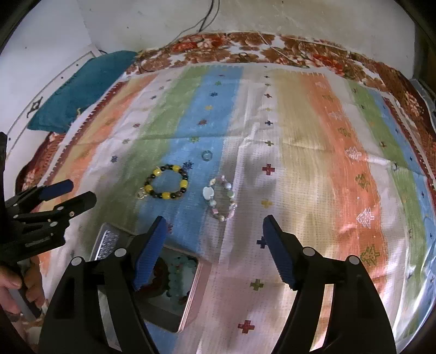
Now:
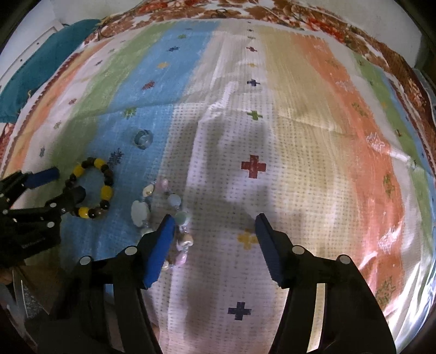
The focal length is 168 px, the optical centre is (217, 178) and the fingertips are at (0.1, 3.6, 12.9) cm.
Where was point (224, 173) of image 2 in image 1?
[253, 173]
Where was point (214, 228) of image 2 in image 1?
[248, 199]
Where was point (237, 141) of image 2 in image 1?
[259, 157]
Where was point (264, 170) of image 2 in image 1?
[274, 171]
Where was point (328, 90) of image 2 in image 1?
[319, 122]
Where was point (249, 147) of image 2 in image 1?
[266, 160]
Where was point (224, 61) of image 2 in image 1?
[250, 107]
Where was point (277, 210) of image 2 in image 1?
[281, 191]
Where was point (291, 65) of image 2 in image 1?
[295, 105]
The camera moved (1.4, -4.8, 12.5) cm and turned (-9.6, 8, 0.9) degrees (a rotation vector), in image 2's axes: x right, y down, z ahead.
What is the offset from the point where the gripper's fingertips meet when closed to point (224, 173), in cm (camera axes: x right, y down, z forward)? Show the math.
Same point in image 1: (253, 173)
Lens distortion: small
With the camera's turn undone = (253, 173) rotated by (9.6, -8, -0.9) degrees = (229, 144)
Parallax in y = 144 − 173 = -29 px
Pixels from centre = 144 − 178 = -34 px
Depth = (focal length × move down − pixels from centre × move ahead) / parallax = (168 × (-4.8) − (-34) × 12.5) / (-29) = (-806.4 − (-425)) / (-29) = -381.4 / (-29) = 13.2 cm
Right of the camera = (x − centre x) × depth / focal length = (224 − 217) × 13.2 / 168 = 0.5 cm
Down from the camera = (y − centre y) × depth / focal length = (173 − 178) × 13.2 / 168 = -0.4 cm
From the fingertips = (right, down, depth) − fingertips = (0.5, -0.4, 13.2) − (0.1, 3.6, 12.9) = (0.4, -4.0, 0.3) cm
Would the fingertips close on that exact spot? no
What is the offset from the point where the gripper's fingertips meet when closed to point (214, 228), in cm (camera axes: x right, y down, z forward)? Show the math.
Same point in image 1: (248, 199)
Lens distortion: small
With the camera's turn undone = (248, 199) rotated by (9.6, -8, -0.9) degrees = (224, 170)
Parallax in y = 170 − 228 = -58 px
Pixels from centre = 170 − 178 = -8 px
Depth = (focal length × move down − pixels from centre × move ahead) / parallax = (168 × (-4.8) − (-8) × 12.5) / (-58) = (-806.4 − (-100)) / (-58) = -706.4 / (-58) = 12.2 cm
Right of the camera = (x − centre x) × depth / focal length = (214 − 217) × 12.2 / 168 = -0.2 cm
Down from the camera = (y − centre y) × depth / focal length = (228 − 178) × 12.2 / 168 = 3.6 cm
From the fingertips = (right, down, depth) − fingertips = (-0.2, 3.6, 12.2) − (0.1, 3.6, 12.9) = (-0.3, 0.0, -0.7) cm
Would the fingertips close on that exact spot? yes
